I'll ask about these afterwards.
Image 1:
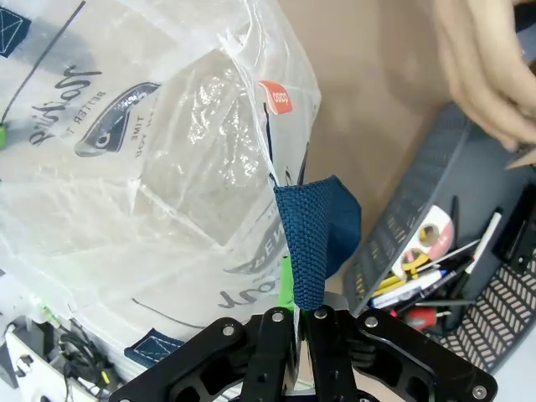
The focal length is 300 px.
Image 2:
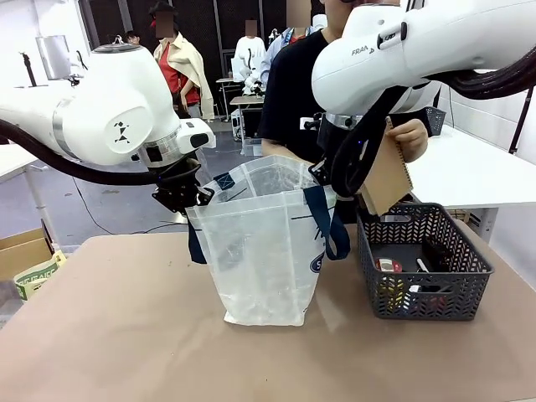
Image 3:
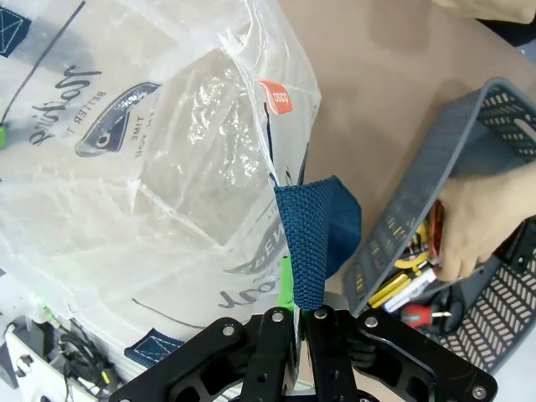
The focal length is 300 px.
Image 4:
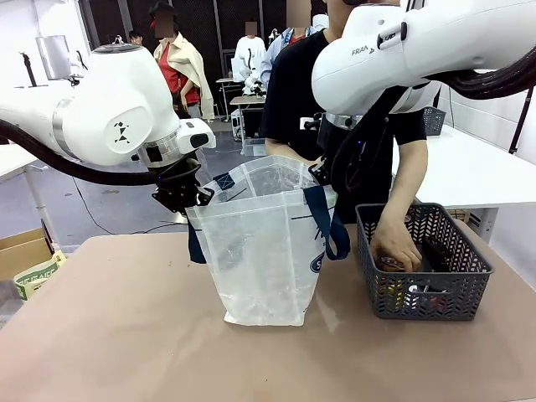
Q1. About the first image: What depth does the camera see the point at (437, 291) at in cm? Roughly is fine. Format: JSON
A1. {"result_cm": 36}

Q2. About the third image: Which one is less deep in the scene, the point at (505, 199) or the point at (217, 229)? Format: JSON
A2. {"result": "point at (505, 199)"}

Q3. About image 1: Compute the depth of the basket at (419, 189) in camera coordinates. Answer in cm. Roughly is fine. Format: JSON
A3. {"result_cm": 27}

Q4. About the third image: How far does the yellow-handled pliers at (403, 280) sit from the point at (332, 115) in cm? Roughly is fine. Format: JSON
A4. {"result_cm": 22}

